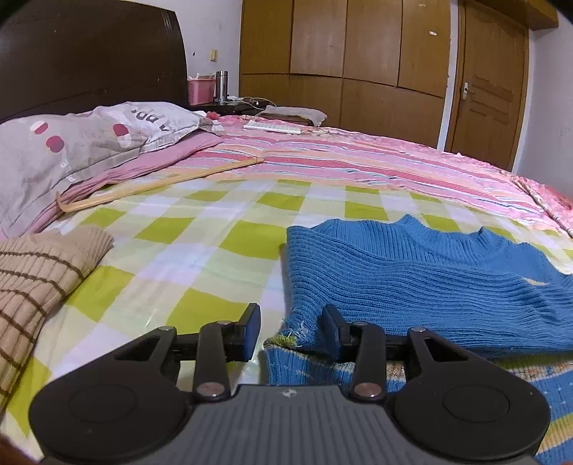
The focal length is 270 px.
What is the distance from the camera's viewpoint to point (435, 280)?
184 millimetres

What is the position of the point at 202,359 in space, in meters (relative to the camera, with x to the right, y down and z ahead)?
(-0.026, 0.034, 0.073)

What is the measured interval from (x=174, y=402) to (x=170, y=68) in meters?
1.316

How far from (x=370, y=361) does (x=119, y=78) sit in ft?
3.578

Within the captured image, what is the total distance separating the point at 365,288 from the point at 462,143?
2.782 m

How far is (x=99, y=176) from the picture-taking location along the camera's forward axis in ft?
1.195

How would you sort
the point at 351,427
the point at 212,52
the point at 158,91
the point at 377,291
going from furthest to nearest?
the point at 212,52 → the point at 158,91 → the point at 377,291 → the point at 351,427

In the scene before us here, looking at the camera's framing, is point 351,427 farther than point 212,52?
No

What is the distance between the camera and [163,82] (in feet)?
2.978

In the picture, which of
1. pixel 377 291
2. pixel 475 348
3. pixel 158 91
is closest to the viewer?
pixel 475 348

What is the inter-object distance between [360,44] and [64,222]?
210.1 cm

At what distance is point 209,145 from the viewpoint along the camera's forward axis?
2.126ft

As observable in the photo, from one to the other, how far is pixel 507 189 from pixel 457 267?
2.049 ft

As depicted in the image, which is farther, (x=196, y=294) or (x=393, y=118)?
(x=393, y=118)

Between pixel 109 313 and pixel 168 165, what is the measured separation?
1.463 feet

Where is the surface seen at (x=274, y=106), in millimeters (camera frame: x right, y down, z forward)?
(-82, -855, 1445)

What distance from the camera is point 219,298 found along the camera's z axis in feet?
0.610

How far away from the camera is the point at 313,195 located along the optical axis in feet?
1.250

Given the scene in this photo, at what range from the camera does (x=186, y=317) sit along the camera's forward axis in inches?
6.59

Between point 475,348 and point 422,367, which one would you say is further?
point 475,348

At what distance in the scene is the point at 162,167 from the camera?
1.657 feet

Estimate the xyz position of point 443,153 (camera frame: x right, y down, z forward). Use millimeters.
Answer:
(634, -387, 906)

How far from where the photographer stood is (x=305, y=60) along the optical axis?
65.38 inches
